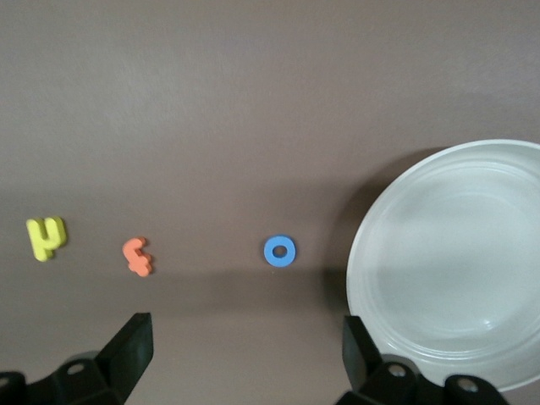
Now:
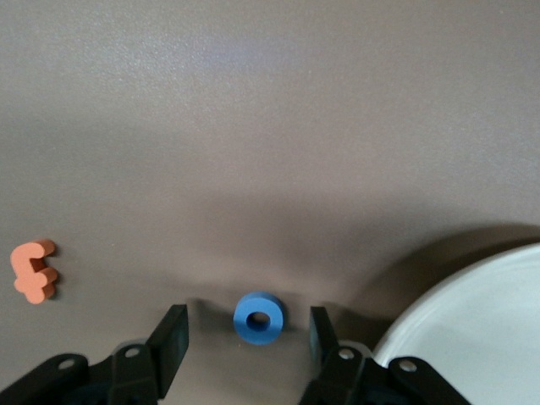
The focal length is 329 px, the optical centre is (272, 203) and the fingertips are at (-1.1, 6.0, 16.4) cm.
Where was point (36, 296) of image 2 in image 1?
[143, 271]
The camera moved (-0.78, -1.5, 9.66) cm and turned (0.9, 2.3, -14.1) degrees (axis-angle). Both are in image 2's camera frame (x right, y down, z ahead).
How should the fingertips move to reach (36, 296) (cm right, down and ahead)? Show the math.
Same point in image 1: (143, 271)
Lens distortion: small
Without the rotation = (143, 271) rotated by (-0.9, -2.3, 14.1) degrees = (114, 242)
Parallax in x = 114 - 36 = 78 px
Pixels from centre = 114 - 272 = -158 px
Depth = (focal length * move right - pixels from centre * move ahead) / parallax = (329 * (-0.78) - (-158) * 9.66) / 78 = (-256.62 - (-1526.28)) / 78 = 1269.66 / 78 = 16.3 cm
Right of the camera = (x - centre x) * depth / focal length = (36 - 272) * 16.3 / 329 = -11.7 cm
Down from the camera = (y - centre y) * depth / focal length = (296 - 203) * 16.3 / 329 = 4.6 cm
From the fingertips = (right, down, depth) - fingertips = (-11.7, 4.6, 16.3) - (-1.1, 6.0, 16.4) = (-10.6, -1.4, -0.1) cm
Is that point where the fingertips would close? no
